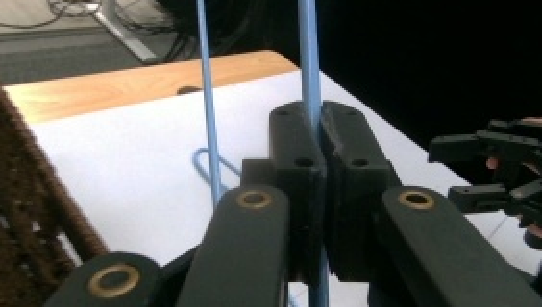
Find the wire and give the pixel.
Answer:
[312,60]

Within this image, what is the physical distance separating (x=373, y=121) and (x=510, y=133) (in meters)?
0.300

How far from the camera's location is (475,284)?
2.24 inches

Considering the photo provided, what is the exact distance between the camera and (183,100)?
0.545 m

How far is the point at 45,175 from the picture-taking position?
0.247 meters

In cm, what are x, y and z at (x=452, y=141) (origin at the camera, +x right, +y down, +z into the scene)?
(15.9, -1.1, 36.1)

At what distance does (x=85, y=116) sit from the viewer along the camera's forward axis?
46.4 cm

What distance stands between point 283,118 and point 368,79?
126.4 cm

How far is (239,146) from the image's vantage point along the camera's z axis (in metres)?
0.509

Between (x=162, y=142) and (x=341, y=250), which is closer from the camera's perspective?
(x=341, y=250)

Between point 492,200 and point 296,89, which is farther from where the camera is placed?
point 296,89

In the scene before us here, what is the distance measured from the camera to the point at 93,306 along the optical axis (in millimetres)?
57

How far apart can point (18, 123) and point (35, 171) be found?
1.43 inches

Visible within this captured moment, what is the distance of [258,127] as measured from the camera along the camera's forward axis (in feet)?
1.816

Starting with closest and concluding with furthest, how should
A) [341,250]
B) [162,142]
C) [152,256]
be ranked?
[341,250] < [152,256] < [162,142]

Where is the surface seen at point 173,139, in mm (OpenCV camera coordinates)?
(-110, -16, 481)

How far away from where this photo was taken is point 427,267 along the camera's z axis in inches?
2.40

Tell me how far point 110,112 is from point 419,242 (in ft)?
1.536
